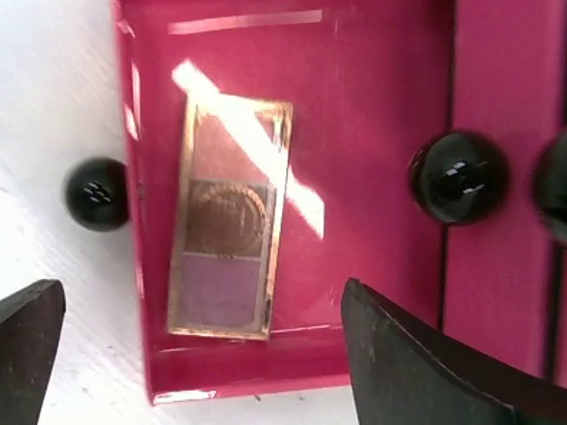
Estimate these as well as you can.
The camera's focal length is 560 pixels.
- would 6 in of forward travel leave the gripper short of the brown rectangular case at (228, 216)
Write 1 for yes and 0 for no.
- 0
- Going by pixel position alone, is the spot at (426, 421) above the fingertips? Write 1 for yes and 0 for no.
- 0
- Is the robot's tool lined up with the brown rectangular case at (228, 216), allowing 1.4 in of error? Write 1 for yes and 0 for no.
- 0
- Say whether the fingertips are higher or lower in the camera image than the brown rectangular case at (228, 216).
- lower
